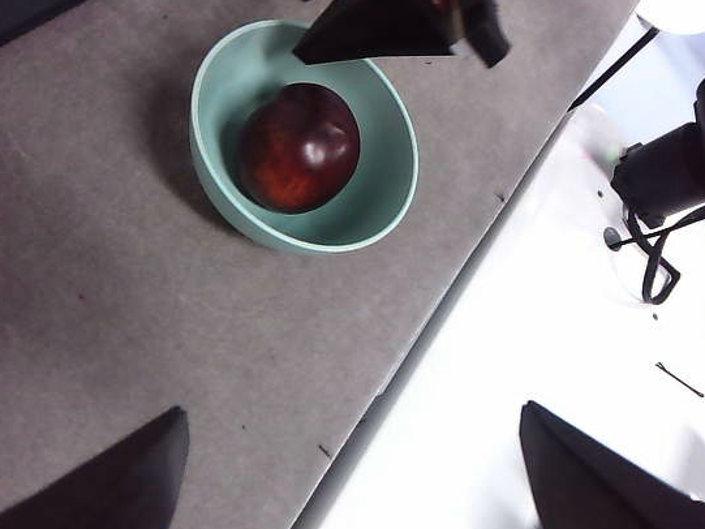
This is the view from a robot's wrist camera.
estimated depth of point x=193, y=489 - 27.2 cm
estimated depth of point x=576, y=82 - 49.4 cm
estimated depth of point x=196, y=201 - 30.9 cm
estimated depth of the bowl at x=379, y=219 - 30.1 cm
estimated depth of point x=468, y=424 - 35.2 cm
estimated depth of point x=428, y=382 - 34.7 cm
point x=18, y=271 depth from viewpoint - 26.1 cm
